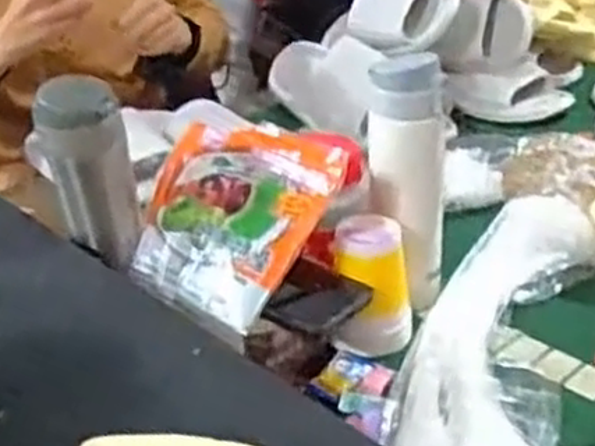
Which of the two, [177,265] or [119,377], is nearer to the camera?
[119,377]

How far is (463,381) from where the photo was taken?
754mm

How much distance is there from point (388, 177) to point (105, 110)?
23.9 cm

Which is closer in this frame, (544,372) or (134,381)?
(134,381)

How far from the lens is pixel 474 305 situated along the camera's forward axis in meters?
0.836

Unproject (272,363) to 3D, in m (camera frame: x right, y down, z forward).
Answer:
(-0.020, 0.113, 0.792)

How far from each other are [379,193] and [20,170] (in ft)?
2.071

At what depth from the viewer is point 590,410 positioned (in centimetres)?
74.5

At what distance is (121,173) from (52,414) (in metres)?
0.268

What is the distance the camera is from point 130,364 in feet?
2.176

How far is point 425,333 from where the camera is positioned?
808mm

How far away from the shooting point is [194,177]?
2.670 feet

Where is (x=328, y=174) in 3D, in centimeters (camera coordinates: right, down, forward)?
(2.4, -3.8, 77.0)

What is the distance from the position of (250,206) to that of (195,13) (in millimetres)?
666

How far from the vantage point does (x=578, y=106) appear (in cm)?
136.7

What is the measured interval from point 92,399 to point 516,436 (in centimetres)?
29.2

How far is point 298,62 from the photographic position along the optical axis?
1273mm

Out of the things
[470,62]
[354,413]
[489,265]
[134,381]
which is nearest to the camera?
[134,381]

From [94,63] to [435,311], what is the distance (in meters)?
0.677

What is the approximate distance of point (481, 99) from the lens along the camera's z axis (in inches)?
49.68

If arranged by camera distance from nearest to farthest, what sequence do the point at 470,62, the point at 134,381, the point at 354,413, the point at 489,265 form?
the point at 134,381, the point at 354,413, the point at 489,265, the point at 470,62

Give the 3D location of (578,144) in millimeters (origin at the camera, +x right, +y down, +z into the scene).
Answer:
(344, -96, 1179)

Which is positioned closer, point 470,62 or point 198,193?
point 198,193
